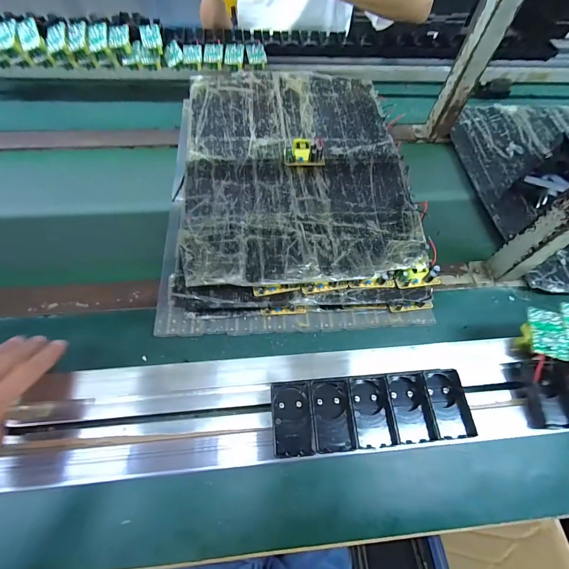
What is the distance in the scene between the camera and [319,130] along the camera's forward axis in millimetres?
538

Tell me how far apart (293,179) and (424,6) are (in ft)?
1.714

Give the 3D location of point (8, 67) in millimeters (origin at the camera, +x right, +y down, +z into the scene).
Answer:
(-531, -417, 597)

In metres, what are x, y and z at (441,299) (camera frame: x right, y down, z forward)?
(0.240, 0.023, 0.475)

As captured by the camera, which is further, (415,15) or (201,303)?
(415,15)

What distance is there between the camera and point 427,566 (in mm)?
645

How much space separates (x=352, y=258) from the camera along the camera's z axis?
0.417 m

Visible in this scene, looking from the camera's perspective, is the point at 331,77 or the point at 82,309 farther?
the point at 331,77

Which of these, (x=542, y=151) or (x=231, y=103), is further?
(x=542, y=151)

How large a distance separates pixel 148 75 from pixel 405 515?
33.12 inches

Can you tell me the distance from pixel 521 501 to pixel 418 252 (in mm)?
319

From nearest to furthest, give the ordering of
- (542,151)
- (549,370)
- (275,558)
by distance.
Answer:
(549,370) → (275,558) → (542,151)

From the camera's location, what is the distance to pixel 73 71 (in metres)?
0.614

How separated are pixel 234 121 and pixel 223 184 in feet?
0.489

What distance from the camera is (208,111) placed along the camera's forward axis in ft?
1.806

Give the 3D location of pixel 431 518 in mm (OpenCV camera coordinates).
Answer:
(165, 263, 349)

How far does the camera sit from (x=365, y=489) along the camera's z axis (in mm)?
367

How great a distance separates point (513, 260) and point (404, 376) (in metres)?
0.260

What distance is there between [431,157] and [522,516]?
596mm

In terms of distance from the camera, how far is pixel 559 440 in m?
0.405

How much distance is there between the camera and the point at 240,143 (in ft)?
1.684

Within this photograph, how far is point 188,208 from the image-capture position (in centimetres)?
44.7

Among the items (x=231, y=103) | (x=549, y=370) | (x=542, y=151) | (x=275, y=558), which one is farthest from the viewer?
(x=542, y=151)
